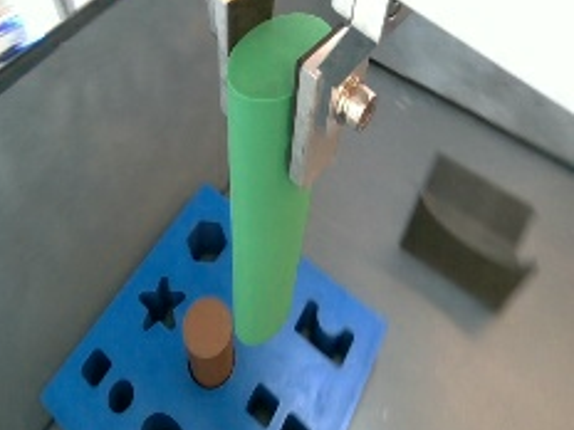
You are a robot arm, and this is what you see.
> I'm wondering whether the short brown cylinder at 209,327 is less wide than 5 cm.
Yep.
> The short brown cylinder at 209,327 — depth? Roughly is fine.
About 12 in.
